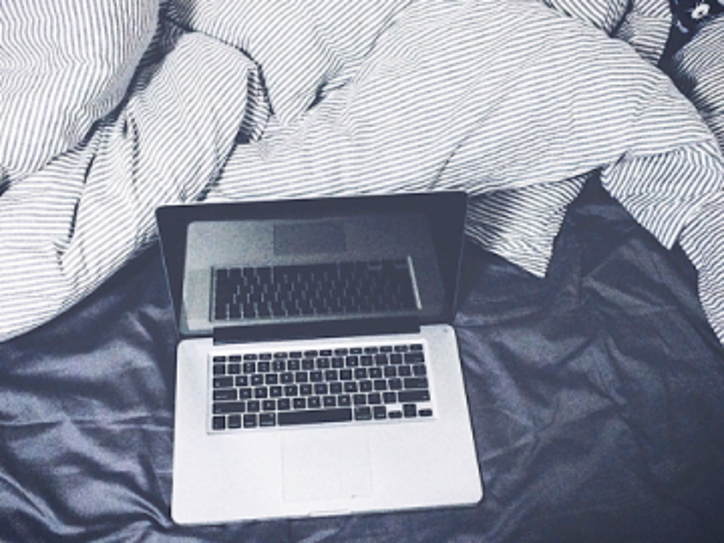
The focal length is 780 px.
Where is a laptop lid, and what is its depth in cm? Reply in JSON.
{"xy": [314, 256], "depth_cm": 98.0}
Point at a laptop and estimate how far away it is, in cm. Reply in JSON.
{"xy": [318, 356], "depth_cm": 99.4}
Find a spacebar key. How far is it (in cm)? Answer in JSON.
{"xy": [314, 417], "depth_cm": 95.5}
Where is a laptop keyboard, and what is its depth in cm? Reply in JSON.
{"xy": [318, 387], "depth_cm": 97.7}
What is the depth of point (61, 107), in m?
0.922
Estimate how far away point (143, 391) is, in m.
0.984
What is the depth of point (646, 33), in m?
1.044
